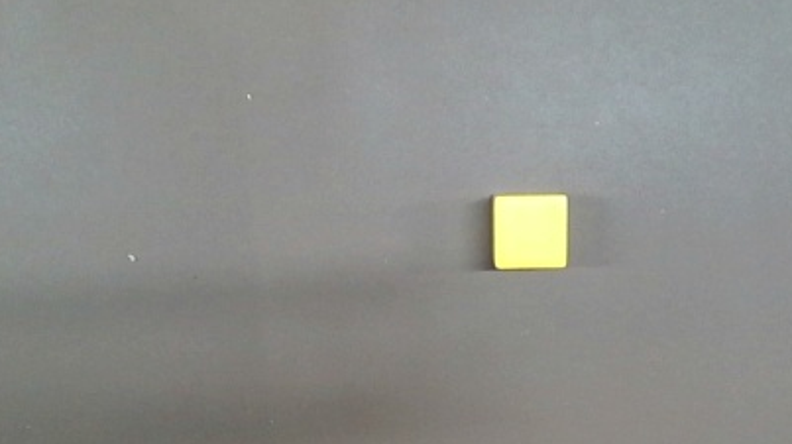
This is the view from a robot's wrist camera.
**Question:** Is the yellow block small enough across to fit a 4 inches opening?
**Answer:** yes

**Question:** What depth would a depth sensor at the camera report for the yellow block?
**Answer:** The camera sees the yellow block at a depth of 20.6 inches.

